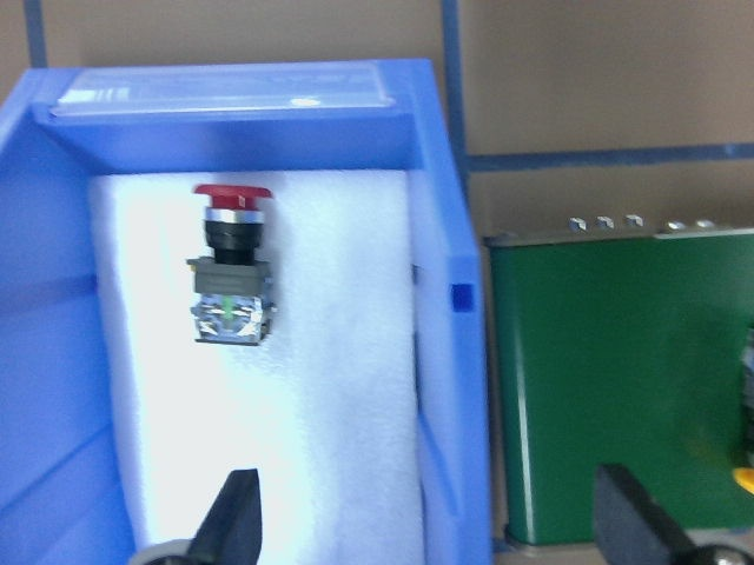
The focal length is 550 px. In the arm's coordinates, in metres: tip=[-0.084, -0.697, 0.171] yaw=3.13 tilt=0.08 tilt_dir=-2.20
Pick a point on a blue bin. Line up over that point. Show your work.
Blue bin: pixel (72, 128)
Where the gripper would land: (393, 375)
Gap right in the picture ≈ -0.150 m
Gap up in the picture ≈ 0.129 m
Picture right, in the arm's axes = (cos(yaw), sin(yaw)) = (cos(3.13), sin(3.13)) = (-1.000, 0.012)
Picture up, in the arm's axes = (-sin(yaw), cos(yaw)) = (-0.012, -1.000)
Move = gap right × picture right + gap up × picture up = -0.150 × (-1.000, 0.012) + 0.129 × (-0.012, -1.000) = (0.148, -0.131) m
Target = tip + move = (-0.084, -0.697) + (0.148, -0.131) = (0.064, -0.828) m
Distance to move = √(0.148² + (-0.131)²) = 0.198 m
Already lined up (within 0.02 m)? 0.198 ≥ 0.02, so no
